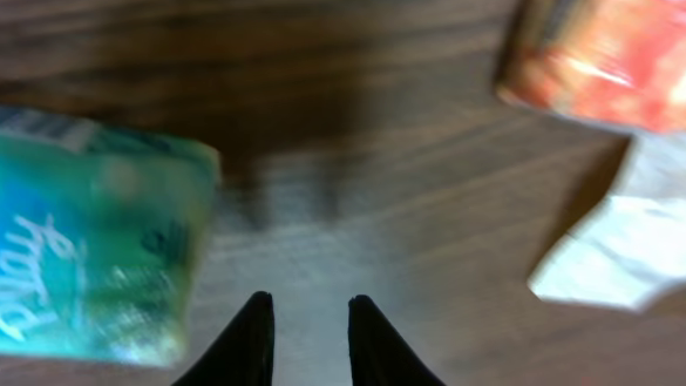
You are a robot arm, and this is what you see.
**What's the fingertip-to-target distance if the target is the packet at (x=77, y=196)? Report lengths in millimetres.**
About 59 mm from the packet at (x=77, y=196).

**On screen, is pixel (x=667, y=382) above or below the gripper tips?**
Pixel (x=667, y=382) appears below the gripper tips in the shot.

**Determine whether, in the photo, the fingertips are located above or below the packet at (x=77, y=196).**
In the photo, the fingertips are below the packet at (x=77, y=196).

